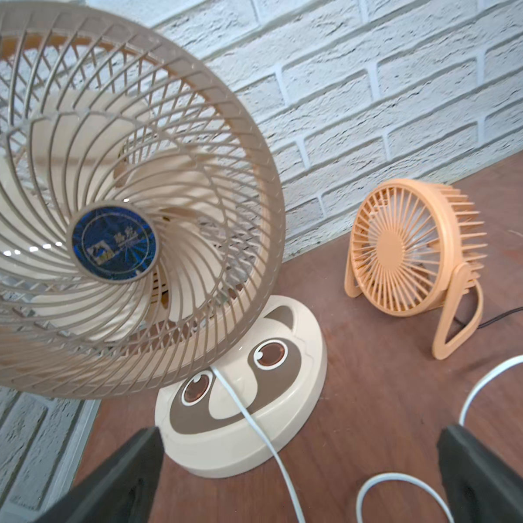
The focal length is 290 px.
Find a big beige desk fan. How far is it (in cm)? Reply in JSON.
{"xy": [79, 235], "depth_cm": 17.8}
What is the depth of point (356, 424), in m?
0.267
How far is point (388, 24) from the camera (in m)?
0.413
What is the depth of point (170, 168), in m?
0.203
